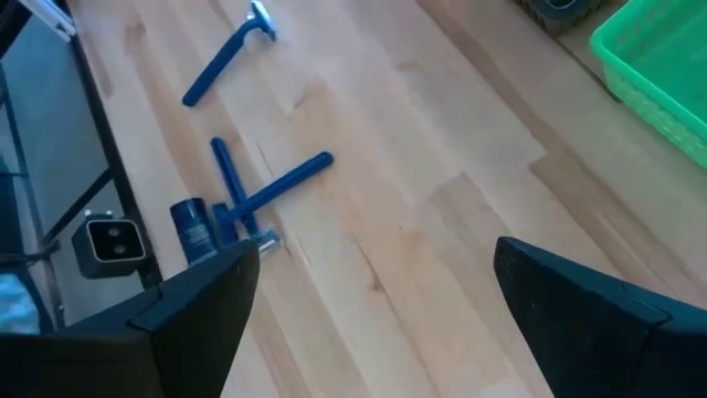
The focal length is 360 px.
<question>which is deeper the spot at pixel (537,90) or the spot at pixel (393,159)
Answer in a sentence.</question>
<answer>My answer is the spot at pixel (393,159).</answer>
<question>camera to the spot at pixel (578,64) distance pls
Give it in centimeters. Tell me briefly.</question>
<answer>20.9cm or so.</answer>
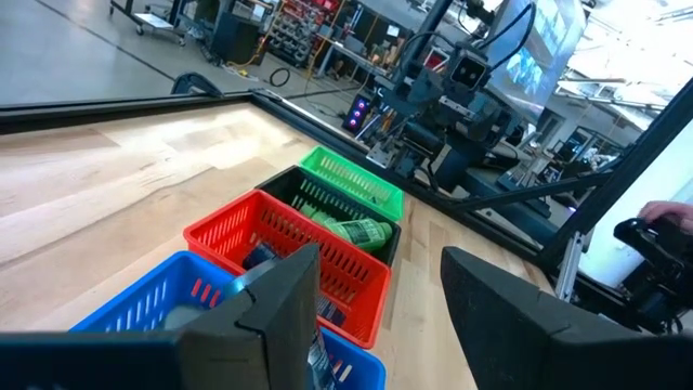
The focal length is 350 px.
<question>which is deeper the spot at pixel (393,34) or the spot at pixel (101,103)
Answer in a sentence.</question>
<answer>My answer is the spot at pixel (393,34).</answer>
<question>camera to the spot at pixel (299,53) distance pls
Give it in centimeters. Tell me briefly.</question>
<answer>374.0cm or so.</answer>
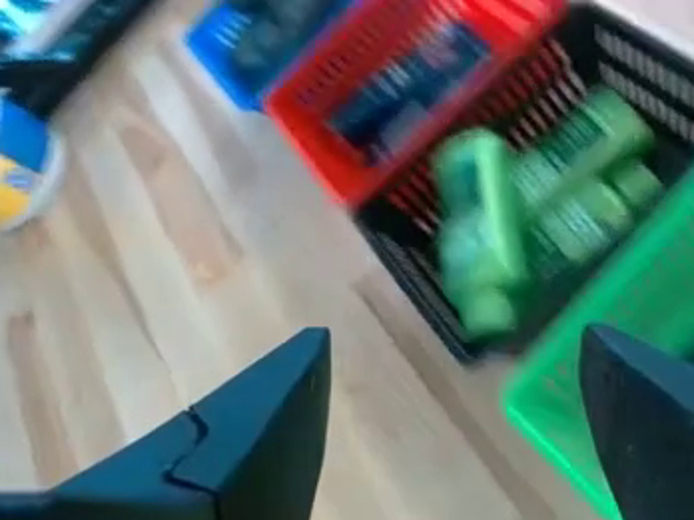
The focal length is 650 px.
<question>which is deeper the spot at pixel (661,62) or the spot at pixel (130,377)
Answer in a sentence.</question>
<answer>My answer is the spot at pixel (130,377).</answer>
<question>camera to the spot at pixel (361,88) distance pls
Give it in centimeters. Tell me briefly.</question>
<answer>39.5cm or so.</answer>
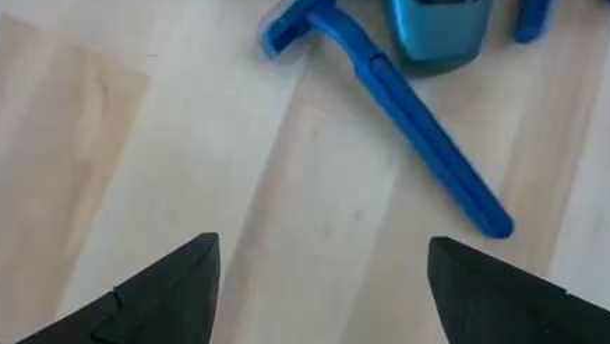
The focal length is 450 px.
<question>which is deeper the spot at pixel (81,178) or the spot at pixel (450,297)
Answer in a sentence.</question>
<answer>My answer is the spot at pixel (81,178).</answer>
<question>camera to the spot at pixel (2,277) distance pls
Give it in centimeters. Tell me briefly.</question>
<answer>12.2cm or so.</answer>
